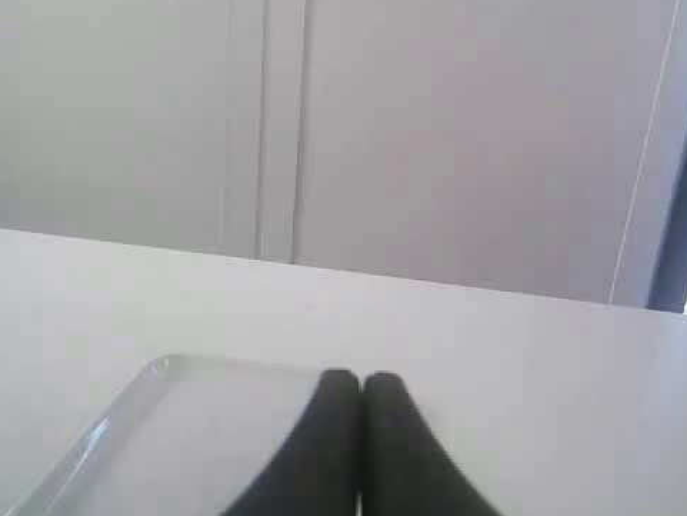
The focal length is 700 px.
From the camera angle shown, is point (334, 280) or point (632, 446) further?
point (334, 280)

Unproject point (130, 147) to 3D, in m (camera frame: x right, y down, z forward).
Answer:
(-0.294, -0.152, 0.981)

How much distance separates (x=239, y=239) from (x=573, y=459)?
25.38 inches

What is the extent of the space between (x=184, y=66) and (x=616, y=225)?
60.6 centimetres

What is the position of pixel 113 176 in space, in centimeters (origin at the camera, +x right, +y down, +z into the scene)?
(-32.3, -11.5, 100.0)

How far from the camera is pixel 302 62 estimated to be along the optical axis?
0.91 metres

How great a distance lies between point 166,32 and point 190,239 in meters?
0.28

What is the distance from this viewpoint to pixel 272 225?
0.99m

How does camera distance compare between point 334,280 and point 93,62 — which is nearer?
point 334,280

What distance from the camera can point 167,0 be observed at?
0.90 meters

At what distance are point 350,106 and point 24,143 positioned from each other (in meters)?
0.47

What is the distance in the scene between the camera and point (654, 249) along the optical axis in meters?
0.93

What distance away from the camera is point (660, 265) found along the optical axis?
934 millimetres

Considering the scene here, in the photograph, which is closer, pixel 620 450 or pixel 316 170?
pixel 620 450

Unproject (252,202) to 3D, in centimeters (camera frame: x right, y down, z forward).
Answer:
(-12.8, -7.8, 98.4)

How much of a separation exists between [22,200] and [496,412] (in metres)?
0.80

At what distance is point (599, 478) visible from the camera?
0.44 metres

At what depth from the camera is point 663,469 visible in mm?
446

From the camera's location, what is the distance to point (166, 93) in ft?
3.11

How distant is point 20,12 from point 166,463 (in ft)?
2.43

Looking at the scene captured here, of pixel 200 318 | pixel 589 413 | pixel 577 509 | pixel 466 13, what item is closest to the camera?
pixel 577 509

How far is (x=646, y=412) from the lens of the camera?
0.51 m

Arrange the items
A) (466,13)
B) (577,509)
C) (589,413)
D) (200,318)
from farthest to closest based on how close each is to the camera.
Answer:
(466,13), (200,318), (589,413), (577,509)
